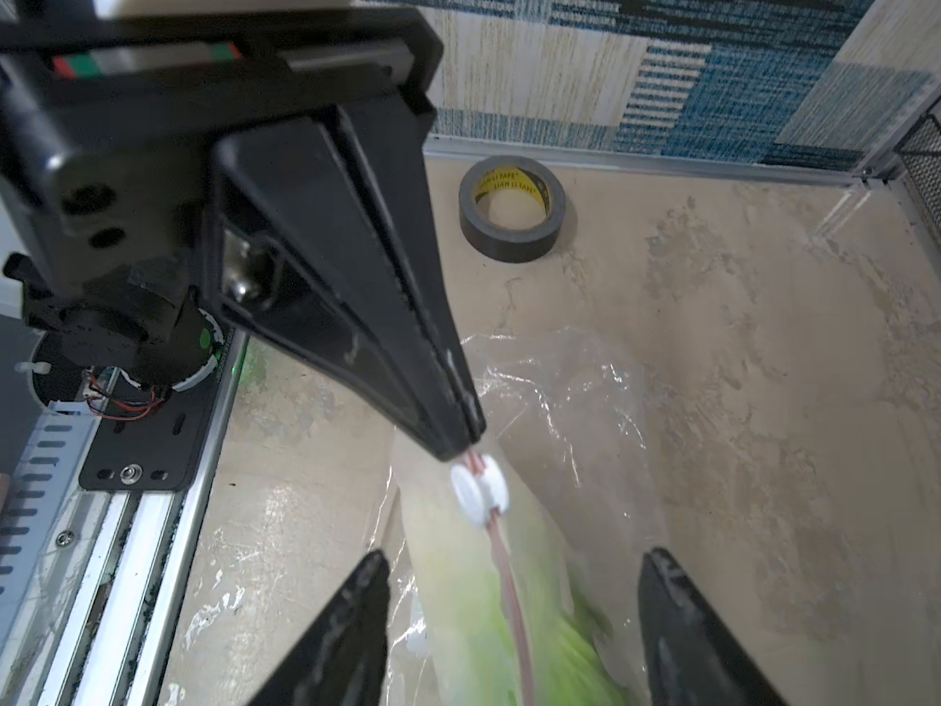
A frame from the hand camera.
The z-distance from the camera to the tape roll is 45.0 cm.
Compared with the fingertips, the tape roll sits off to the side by 0.8 cm to the left.
